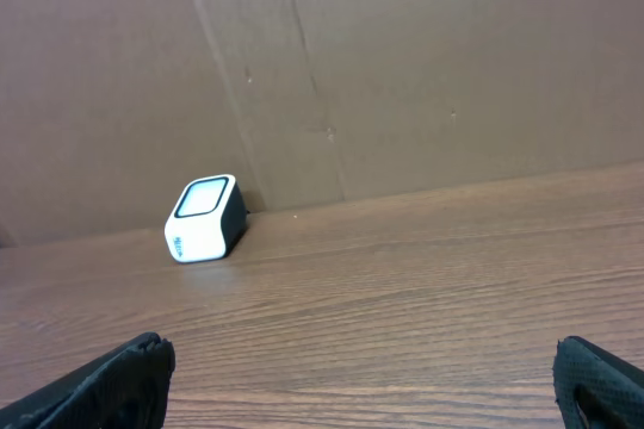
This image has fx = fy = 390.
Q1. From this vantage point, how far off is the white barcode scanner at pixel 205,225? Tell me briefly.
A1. The white barcode scanner at pixel 205,225 appears at a camera distance of 543 millimeters.

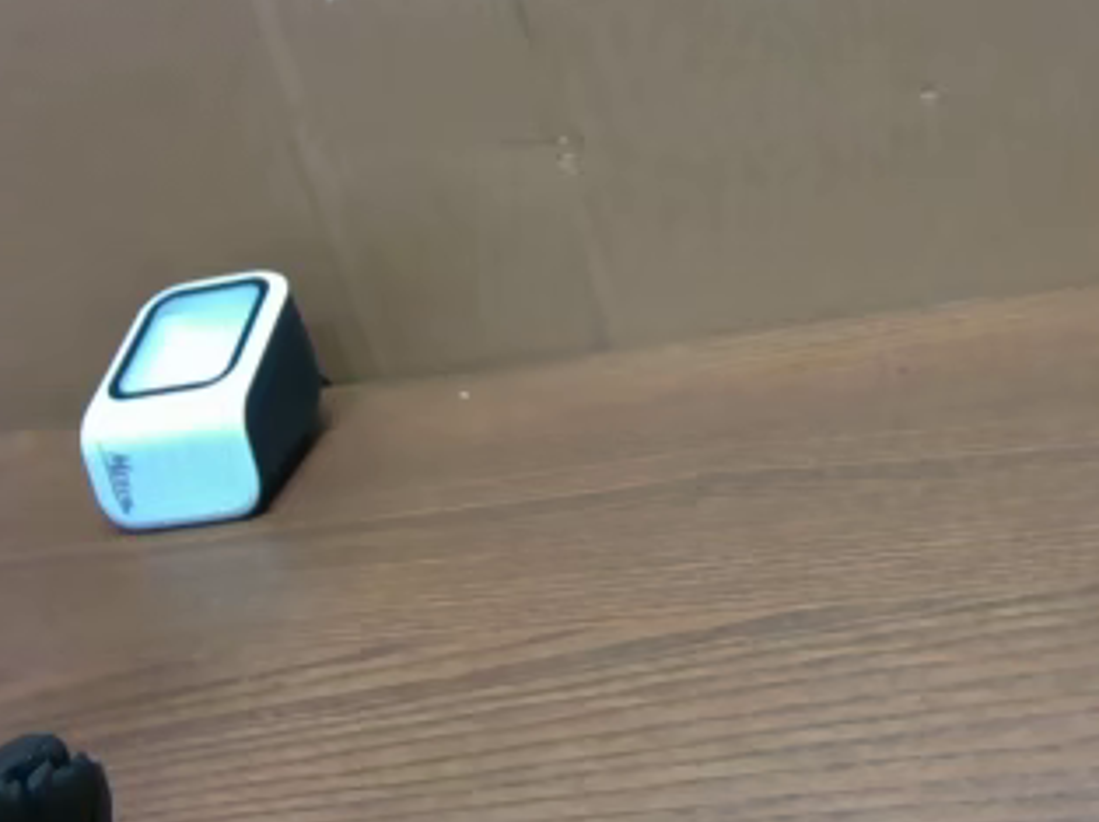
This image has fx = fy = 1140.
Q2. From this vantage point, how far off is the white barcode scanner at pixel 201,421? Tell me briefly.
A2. The white barcode scanner at pixel 201,421 appears at a camera distance of 543 millimeters.

